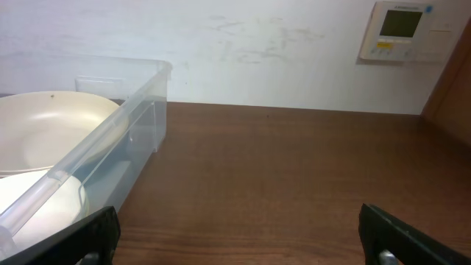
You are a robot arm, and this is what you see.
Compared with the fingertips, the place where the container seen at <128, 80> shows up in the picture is higher.
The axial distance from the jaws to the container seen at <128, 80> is 35.9 cm.
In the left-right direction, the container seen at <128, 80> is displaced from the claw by 19.4 cm to the left.
